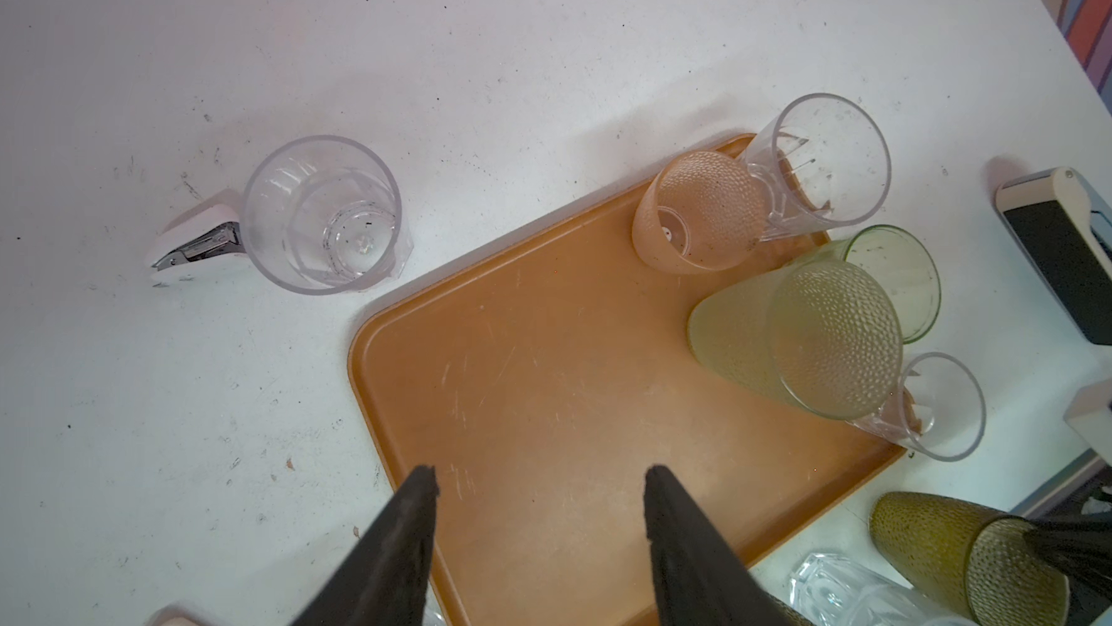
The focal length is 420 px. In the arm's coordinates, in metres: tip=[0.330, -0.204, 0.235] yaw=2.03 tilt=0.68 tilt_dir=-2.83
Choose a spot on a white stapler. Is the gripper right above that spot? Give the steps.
White stapler: at (195, 243)
Spot straight below the gripper: (498, 396)
Gap right in the image ≈ -0.205 m
Gap up in the image ≈ 0.097 m
Image right, in the arm's axes = (cos(yaw), sin(yaw)) = (cos(2.03), sin(2.03)) = (-0.443, 0.896)
Image up, in the arm's axes = (-sin(yaw), cos(yaw)) = (-0.896, -0.443)
Move = gap right × image right + gap up × image up = -0.205 × (-0.443, 0.896) + 0.097 × (-0.896, -0.443) = (0.004, -0.227) m
Goal = tip + move = (0.330, -0.204) + (0.004, -0.227) = (0.334, -0.431) m
Distance to move = √(0.004² + (-0.227)²) = 0.227 m
Lined up (within 0.02 m)? 0.227 ≥ 0.02, so no
